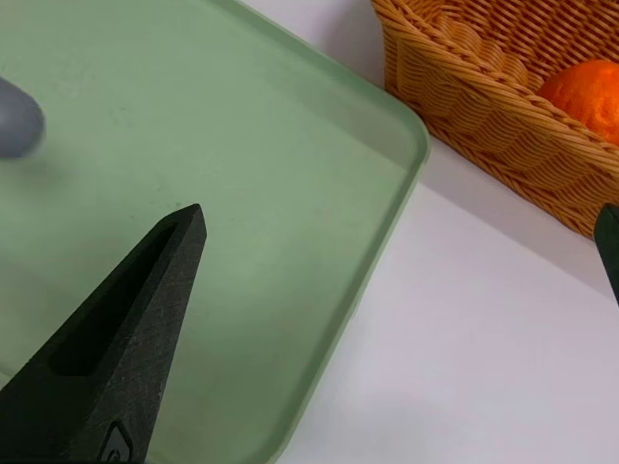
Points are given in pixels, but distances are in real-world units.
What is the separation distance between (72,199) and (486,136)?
0.249m

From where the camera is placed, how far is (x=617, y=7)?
0.377 metres

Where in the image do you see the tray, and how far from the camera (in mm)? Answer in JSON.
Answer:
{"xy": [286, 192], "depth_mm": 307}

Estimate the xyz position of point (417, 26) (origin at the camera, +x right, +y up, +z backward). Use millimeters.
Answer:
(60, 113, -280)

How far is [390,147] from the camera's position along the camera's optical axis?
347mm

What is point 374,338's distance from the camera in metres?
0.278

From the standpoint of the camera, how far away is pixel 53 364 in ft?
0.248

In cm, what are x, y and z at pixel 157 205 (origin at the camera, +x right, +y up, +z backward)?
(-8.0, 1.4, -28.1)

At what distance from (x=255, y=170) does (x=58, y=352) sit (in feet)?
0.778

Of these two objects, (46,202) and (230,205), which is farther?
(230,205)

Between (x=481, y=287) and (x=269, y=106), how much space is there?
178 mm

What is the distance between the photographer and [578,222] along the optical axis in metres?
0.350

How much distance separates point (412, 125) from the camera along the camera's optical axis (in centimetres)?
35.3

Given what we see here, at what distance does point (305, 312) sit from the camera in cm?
27.4

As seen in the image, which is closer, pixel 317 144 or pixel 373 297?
pixel 373 297

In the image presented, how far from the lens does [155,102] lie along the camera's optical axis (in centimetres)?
31.3

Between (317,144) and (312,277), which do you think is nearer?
(312,277)

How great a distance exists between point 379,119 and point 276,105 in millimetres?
72
